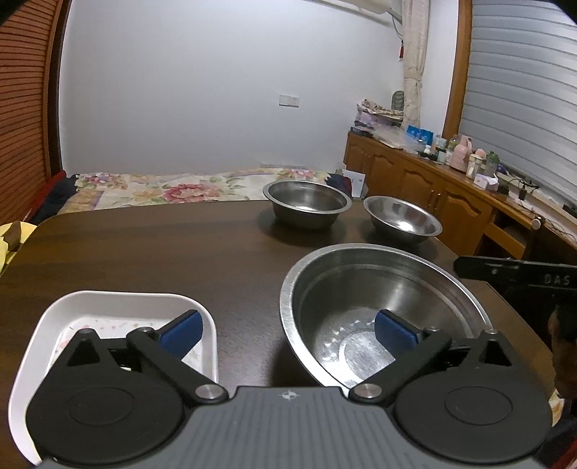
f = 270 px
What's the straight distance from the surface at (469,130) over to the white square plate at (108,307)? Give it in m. Around 2.118 m.
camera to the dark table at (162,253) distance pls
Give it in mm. Around 287 mm.
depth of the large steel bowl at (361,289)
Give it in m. Around 0.228 m.
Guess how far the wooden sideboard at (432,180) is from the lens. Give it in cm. Around 136.5 cm.
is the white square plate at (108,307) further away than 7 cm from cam Yes.
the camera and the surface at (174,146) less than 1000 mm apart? No.
